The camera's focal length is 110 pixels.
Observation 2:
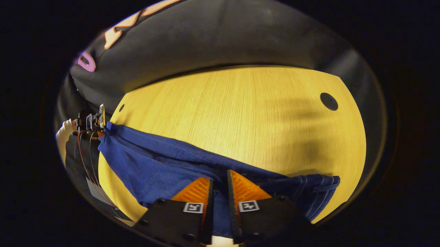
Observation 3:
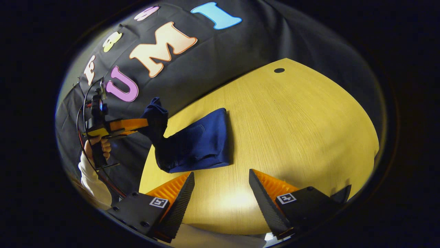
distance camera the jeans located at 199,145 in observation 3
348 mm.
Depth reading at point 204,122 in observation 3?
427 mm.
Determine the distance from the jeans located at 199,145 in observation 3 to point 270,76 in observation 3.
448 mm.
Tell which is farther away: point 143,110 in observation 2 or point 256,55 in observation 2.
Point 143,110 in observation 2.
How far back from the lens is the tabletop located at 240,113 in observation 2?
216 mm.
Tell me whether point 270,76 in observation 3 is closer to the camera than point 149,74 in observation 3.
Yes.
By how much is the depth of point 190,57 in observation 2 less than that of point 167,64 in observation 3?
223 mm.
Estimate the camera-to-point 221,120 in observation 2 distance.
221 mm.
